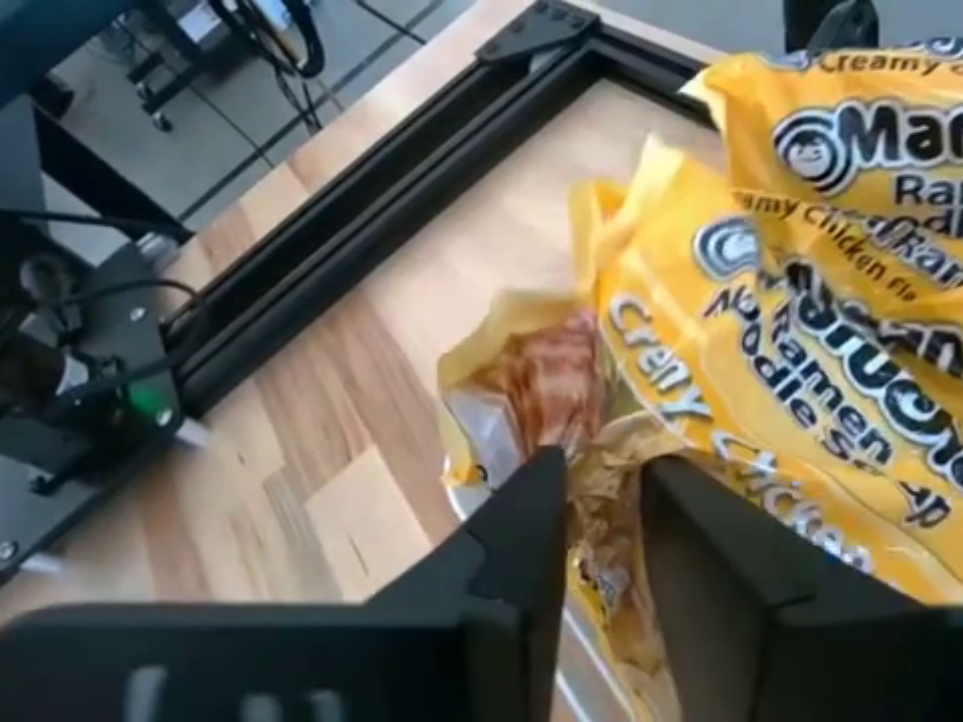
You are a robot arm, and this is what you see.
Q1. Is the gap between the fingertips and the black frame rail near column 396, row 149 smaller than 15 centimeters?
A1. no

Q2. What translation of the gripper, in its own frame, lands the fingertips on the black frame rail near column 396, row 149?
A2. left: 10.3 centimeters, up: 3.9 centimeters, forward: 33.1 centimeters

